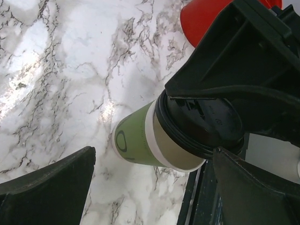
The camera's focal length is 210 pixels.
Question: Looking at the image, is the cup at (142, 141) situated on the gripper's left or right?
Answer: left

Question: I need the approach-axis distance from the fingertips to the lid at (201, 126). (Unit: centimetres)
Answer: 2.7

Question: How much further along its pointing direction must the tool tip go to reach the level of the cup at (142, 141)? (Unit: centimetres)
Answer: 3.9

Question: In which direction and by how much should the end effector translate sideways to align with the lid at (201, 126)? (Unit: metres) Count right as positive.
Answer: 0.038

